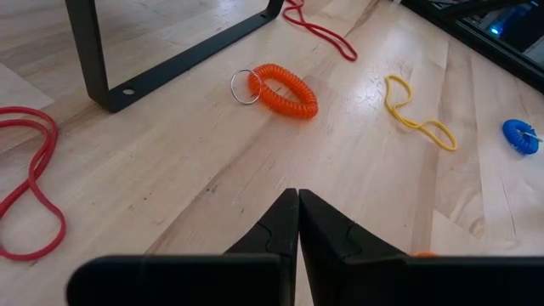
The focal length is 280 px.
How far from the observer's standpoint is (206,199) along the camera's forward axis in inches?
5.74

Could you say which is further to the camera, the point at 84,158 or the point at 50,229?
the point at 84,158

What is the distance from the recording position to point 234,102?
7.70 inches

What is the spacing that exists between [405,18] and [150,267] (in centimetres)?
54.1

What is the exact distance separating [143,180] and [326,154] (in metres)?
0.12

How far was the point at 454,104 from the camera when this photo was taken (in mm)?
325

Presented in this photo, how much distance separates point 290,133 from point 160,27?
134mm

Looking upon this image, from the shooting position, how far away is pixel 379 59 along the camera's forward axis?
0.33 m

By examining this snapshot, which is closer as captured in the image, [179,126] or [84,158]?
[84,158]

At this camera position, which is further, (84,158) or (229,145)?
(229,145)

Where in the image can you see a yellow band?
(415,124)

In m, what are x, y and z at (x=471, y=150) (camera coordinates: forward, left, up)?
(0.276, -0.199, 0.006)

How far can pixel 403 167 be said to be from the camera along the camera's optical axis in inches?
8.69

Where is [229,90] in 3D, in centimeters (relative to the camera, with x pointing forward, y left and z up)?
(20.1, 3.2, 4.8)

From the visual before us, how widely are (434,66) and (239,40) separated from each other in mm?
282

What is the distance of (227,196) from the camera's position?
15.1cm

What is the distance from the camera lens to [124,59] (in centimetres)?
18.4

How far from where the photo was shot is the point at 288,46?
267 mm
